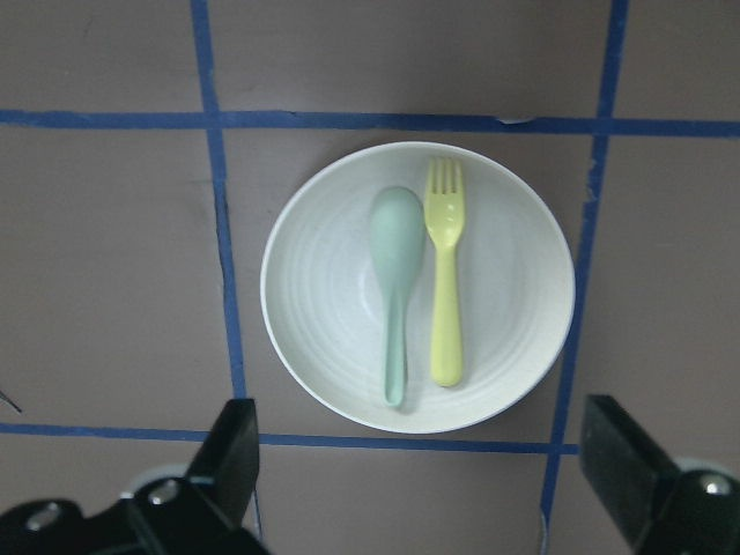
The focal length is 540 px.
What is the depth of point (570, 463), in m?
0.414
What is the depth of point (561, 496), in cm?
42.6
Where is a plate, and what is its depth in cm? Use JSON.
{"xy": [319, 294], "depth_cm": 36.1}
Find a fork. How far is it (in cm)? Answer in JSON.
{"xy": [445, 190], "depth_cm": 33.0}
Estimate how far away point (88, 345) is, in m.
0.386
